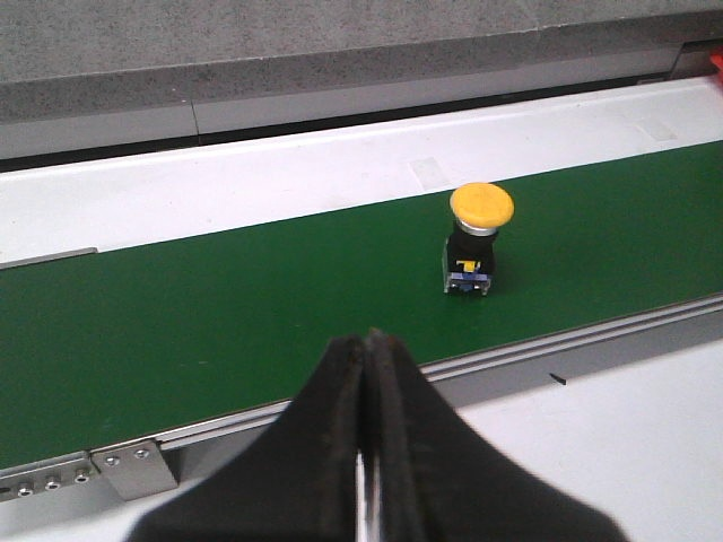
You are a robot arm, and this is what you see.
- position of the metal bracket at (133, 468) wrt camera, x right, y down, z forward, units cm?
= (-13.1, 12.8, 32.1)
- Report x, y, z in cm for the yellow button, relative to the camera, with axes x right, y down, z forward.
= (7.1, -2.5, 33.4)
